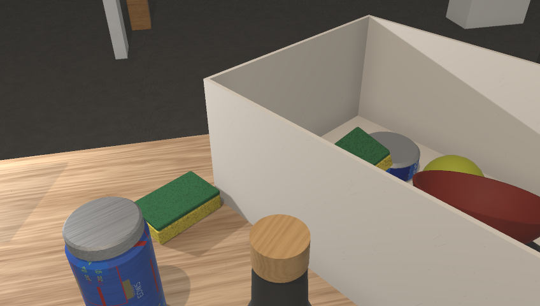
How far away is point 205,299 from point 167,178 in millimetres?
213

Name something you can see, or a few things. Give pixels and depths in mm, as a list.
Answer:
- sponge [178, 206]: 542 mm
- bowl [486, 201]: 486 mm
- jar [113, 254]: 348 mm

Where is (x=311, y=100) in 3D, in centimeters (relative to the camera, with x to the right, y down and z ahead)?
(5.9, -7.5, 64.9)

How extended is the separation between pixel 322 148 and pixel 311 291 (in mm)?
165

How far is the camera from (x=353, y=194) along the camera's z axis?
39.4 cm

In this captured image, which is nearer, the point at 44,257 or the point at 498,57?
the point at 44,257

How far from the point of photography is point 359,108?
0.749 m

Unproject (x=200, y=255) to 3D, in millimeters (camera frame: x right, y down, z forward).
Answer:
(-78, 117, 515)

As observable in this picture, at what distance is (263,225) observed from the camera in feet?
0.746

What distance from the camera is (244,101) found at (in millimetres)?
460

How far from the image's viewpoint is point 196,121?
7.635 feet

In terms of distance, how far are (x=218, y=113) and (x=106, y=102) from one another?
217.3cm

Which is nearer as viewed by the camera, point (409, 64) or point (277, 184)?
point (277, 184)

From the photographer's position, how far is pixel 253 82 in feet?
1.809

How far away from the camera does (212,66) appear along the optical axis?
2.866 metres

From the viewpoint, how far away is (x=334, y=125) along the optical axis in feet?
2.366

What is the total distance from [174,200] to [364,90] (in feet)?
1.165

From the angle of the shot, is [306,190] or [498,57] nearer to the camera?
[306,190]
